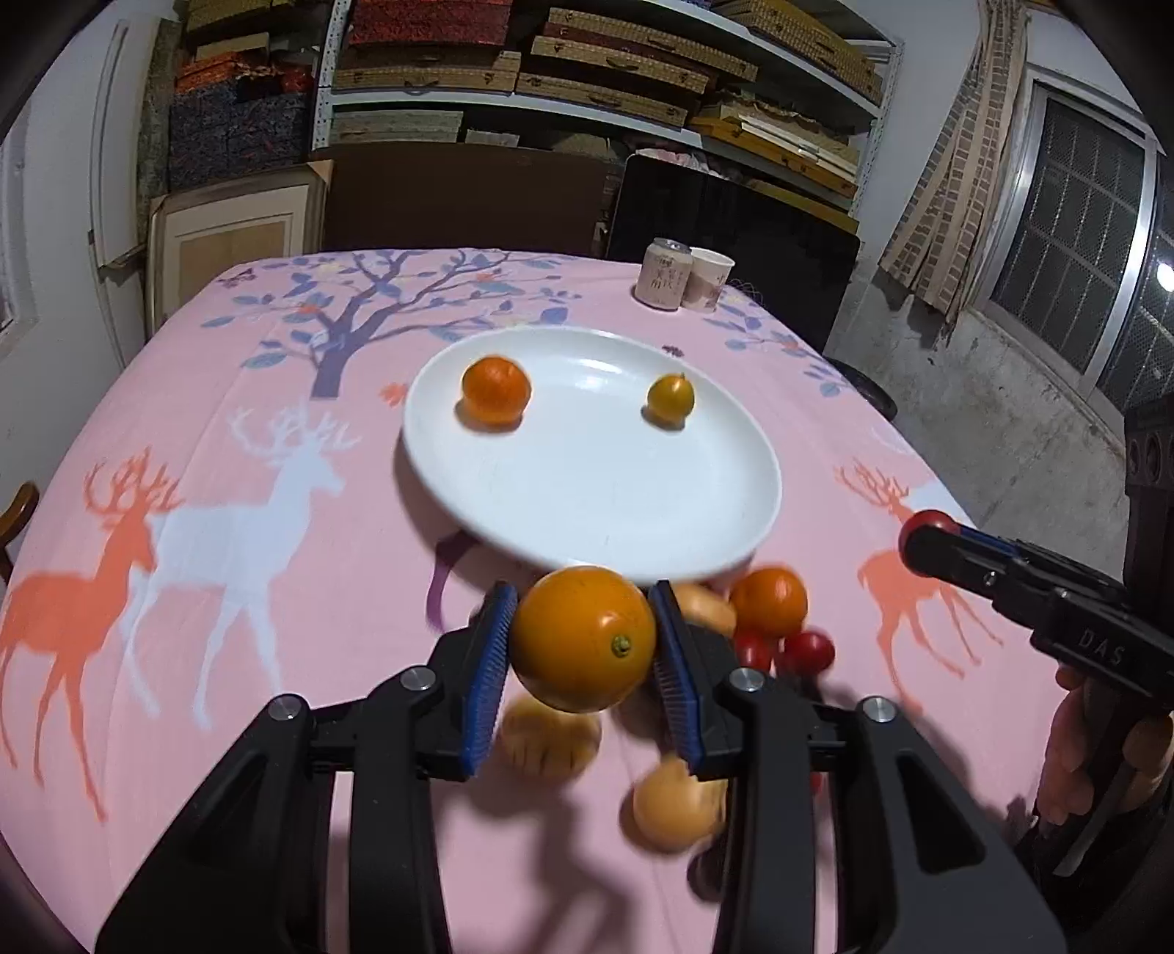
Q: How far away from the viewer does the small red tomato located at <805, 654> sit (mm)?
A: about 209 millimeters
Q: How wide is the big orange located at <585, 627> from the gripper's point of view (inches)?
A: about 1.3 inches
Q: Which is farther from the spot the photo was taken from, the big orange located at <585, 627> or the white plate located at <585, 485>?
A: the white plate
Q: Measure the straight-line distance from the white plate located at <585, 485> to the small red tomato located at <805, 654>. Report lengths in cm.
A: about 16.9 centimeters
